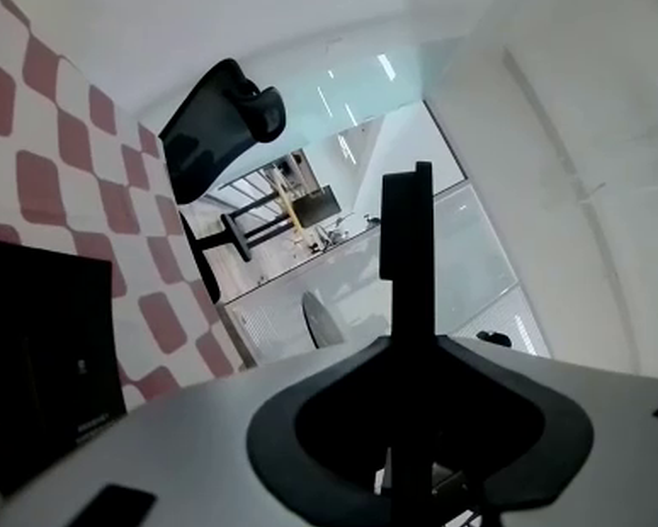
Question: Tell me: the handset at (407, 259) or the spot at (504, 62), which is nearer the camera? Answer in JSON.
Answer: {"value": "handset at (407, 259)"}

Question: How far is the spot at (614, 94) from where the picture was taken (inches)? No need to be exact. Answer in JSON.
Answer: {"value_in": 31}

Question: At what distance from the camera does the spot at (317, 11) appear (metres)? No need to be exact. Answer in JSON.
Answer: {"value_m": 0.82}

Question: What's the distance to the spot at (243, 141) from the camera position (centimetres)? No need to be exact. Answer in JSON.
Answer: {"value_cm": 111}

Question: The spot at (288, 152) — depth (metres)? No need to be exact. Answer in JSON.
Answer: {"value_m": 2.07}

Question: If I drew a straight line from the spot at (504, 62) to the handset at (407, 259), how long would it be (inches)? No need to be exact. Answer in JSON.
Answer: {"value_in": 110}

